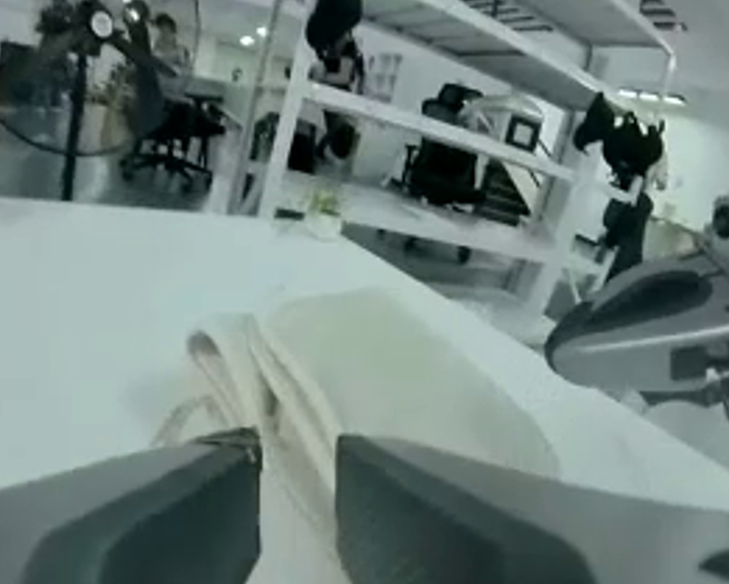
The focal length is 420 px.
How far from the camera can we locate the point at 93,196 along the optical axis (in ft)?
6.261

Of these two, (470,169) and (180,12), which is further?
(470,169)

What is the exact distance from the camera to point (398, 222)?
5.169ft

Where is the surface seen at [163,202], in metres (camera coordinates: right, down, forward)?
(-1.122, -0.490, 2.145)

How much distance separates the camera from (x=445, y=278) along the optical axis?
105.81 inches

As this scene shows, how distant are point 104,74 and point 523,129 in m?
1.752

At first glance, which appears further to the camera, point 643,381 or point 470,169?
point 470,169

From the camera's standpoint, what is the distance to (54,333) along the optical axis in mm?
247

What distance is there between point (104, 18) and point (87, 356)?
3.735 ft

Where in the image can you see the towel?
(378, 367)

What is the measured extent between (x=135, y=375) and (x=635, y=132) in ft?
7.744

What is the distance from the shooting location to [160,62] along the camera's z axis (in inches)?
44.63

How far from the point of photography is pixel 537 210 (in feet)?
8.985

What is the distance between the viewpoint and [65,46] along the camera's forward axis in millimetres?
850

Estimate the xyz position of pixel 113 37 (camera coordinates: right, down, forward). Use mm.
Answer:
(-725, -742, 958)

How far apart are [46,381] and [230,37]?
7103 millimetres

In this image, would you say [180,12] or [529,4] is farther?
[529,4]

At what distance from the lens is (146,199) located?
6.938 feet
